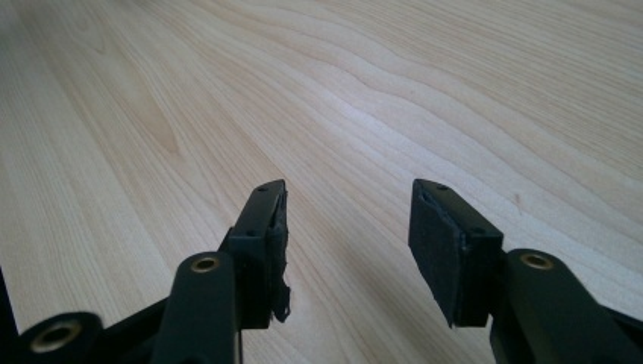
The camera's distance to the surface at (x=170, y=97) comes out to 22.4 cm.
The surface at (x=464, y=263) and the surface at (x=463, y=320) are 1.4 cm apart.
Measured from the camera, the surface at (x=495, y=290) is 7.0 cm away.
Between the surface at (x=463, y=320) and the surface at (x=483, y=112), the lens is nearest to the surface at (x=463, y=320).
